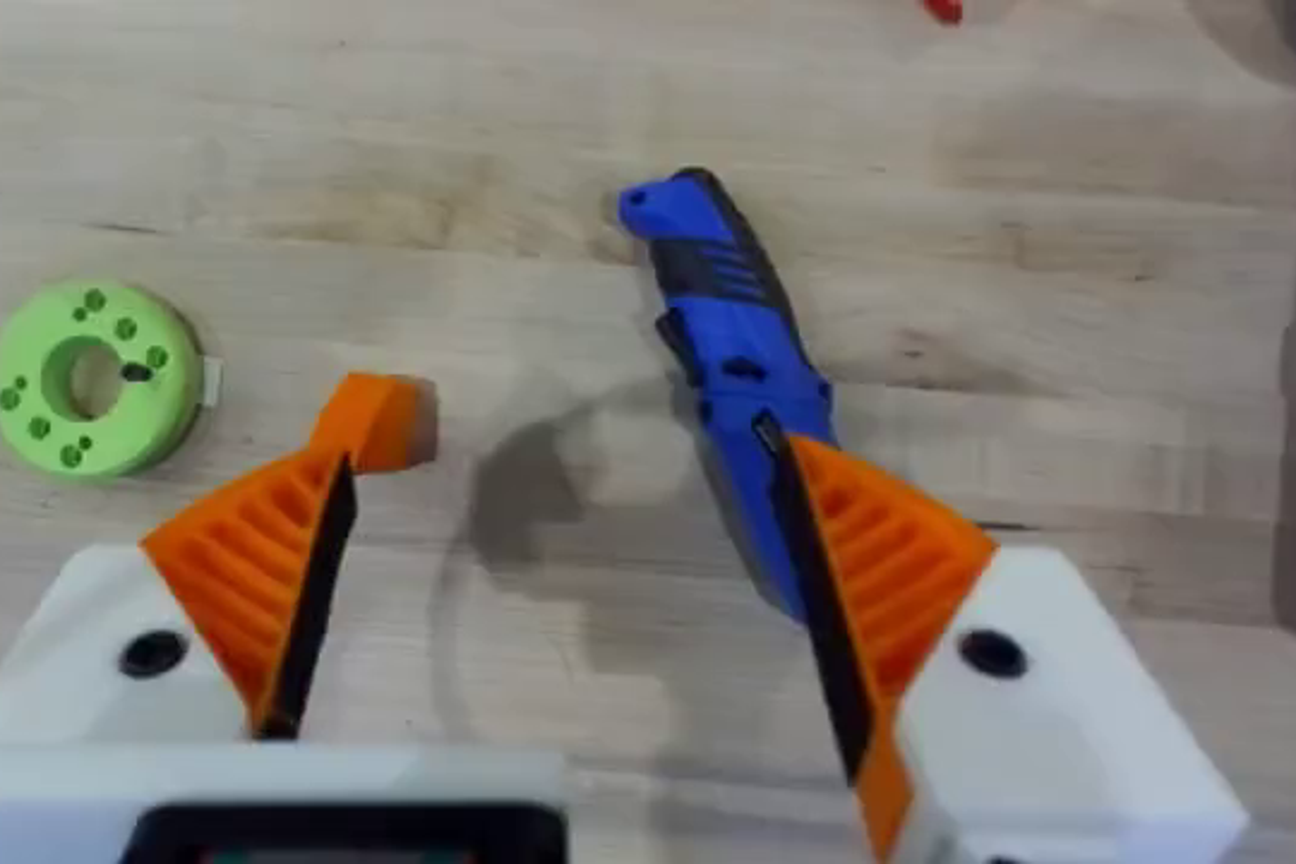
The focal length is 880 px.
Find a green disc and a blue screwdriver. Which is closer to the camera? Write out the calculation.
Green disc: pixel (94, 380), depth ≈ 40.3 cm
Blue screwdriver: pixel (723, 337), depth ≈ 35.6 cm
Compare the depths: 35.6 < 40.3
Closer to the camera: blue screwdriver
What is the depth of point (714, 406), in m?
0.36
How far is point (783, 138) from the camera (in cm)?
39.6
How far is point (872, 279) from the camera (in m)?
0.39
